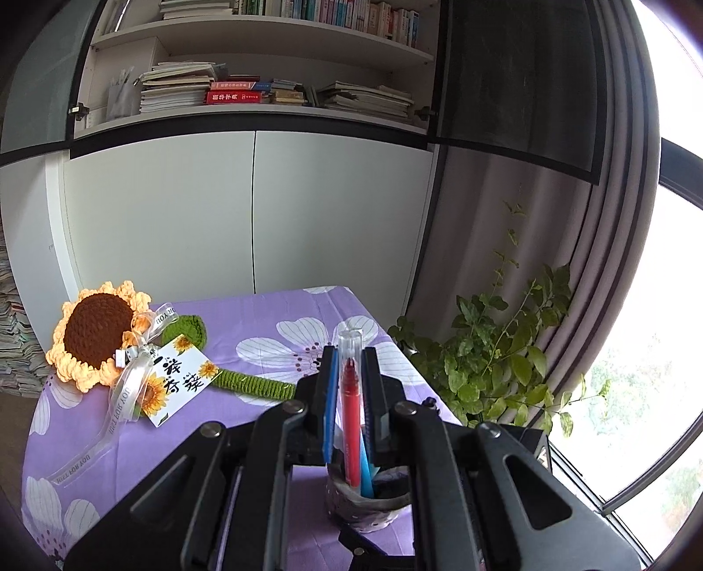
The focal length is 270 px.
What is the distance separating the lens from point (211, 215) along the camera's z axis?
554 millimetres

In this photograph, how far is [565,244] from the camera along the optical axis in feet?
1.595

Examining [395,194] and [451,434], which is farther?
[395,194]

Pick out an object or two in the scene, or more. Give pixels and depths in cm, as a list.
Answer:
- red pen (352, 422): 12.0 cm

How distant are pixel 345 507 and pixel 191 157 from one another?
0.646m

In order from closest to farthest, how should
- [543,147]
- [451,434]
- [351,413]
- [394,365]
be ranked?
1. [451,434]
2. [351,413]
3. [394,365]
4. [543,147]

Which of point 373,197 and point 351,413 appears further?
point 373,197

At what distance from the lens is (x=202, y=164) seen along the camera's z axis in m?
0.487

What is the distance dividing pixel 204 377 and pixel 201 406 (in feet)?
0.121

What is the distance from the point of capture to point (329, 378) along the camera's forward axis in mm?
97

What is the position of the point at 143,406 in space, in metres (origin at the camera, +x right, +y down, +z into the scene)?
(-0.226, 0.130, 0.204)

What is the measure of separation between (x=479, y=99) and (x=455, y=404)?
0.783 metres

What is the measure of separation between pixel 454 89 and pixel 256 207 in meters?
0.659

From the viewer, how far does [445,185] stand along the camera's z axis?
2.631 feet

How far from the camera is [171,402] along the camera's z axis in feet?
0.735

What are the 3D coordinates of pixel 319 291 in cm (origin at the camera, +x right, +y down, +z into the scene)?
(-6.5, 0.9, 52.0)

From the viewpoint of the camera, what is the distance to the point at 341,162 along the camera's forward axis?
0.632 metres

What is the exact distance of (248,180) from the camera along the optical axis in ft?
1.821
